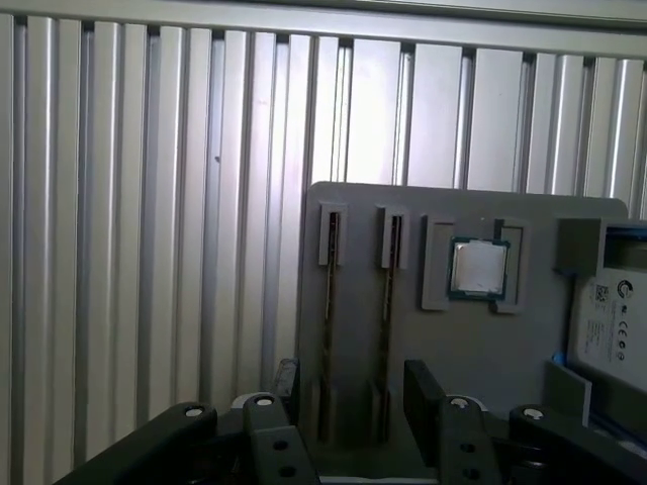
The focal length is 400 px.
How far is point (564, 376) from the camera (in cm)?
23.9
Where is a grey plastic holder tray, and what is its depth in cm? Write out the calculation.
Pixel: (486, 351)
Endpoints: (299, 324), (565, 338)
Span in pixels = sqrt((565 - 299)^2 + (338 - 324)^2) = 266 px
Actual span: about 17.2 cm
Distance from the camera = focal length * actual span / span in pixels = 400 * 17.2 / 266 = 25.9 cm
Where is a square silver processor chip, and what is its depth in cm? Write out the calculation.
Pixel: (479, 260)
Endpoints: (476, 295), (480, 239)
Span in pixels = sqrt((480 - 476)^2 + (295 - 239)^2) = 56 px
Actual span: about 3.4 cm
Distance from the camera = focal length * actual span / span in pixels = 400 * 3.4 / 56 = 24.3 cm
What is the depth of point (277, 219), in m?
0.25
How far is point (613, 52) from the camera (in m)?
0.25
